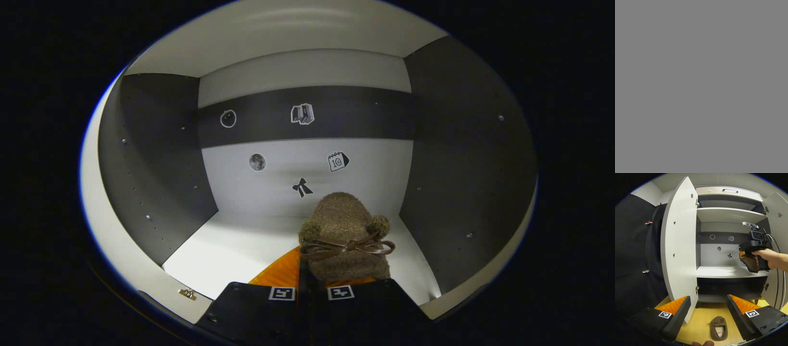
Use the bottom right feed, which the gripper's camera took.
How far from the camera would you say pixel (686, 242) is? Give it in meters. That's 0.27 meters.
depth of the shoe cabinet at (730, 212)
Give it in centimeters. 40 centimeters from the camera.
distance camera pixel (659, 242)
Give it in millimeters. Pixel (659, 242) sits about 845 millimeters away.
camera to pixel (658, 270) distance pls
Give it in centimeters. Close to 89 centimeters.
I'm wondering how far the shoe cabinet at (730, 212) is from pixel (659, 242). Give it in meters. About 0.86 meters.
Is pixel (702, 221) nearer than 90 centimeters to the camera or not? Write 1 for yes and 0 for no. 1
